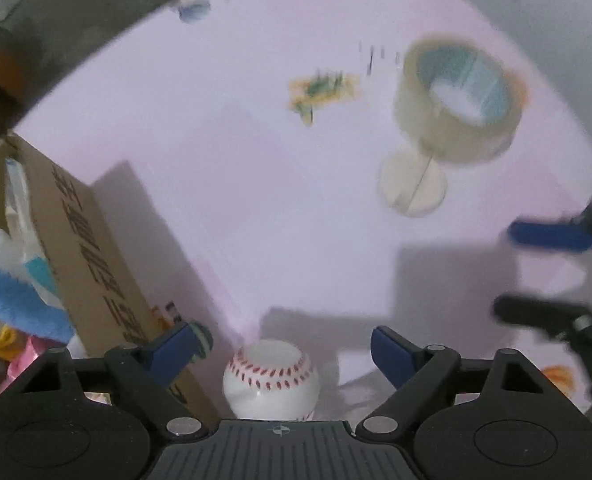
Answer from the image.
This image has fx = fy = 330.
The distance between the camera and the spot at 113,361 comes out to 82mm.
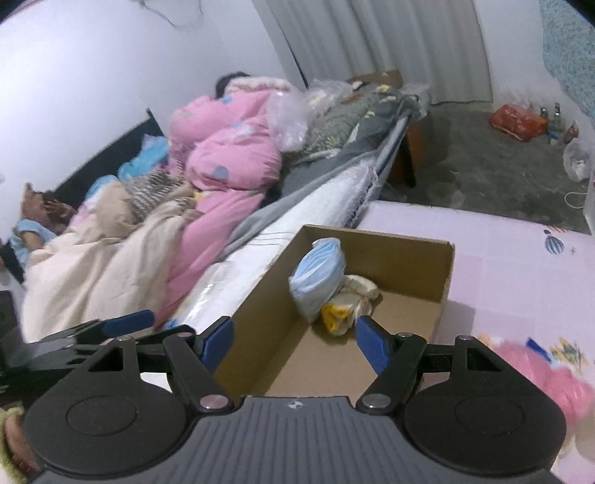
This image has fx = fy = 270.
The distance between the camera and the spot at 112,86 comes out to 1598mm.
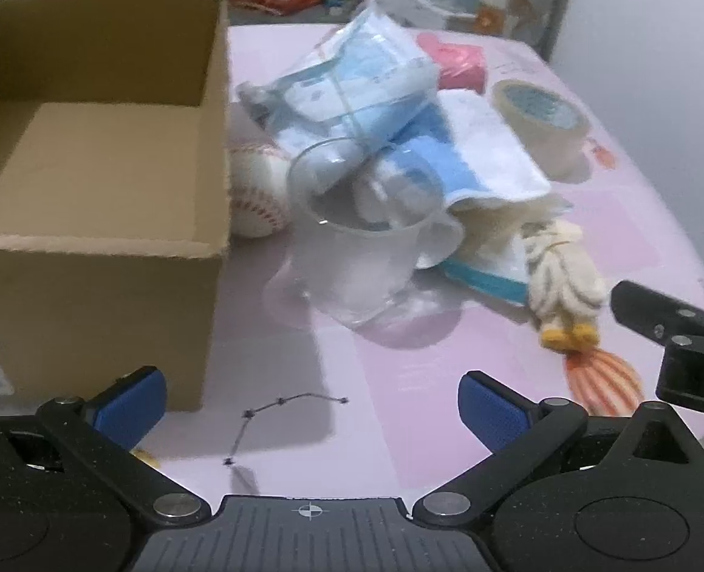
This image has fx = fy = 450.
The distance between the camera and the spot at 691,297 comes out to 313mm.
